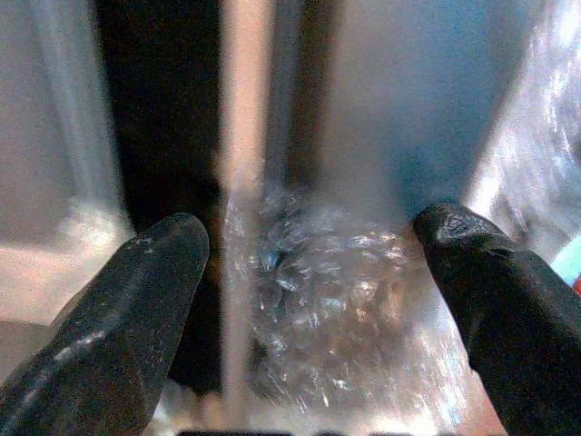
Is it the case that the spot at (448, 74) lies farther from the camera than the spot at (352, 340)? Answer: no
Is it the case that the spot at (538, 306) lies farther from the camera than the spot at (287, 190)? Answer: no
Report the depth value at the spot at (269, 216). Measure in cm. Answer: It's 10.4 cm away.
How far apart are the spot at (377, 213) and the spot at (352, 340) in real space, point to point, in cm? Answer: About 4.8 cm.
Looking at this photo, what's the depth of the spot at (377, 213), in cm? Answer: 10.4 cm or so.
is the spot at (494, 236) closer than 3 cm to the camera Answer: no
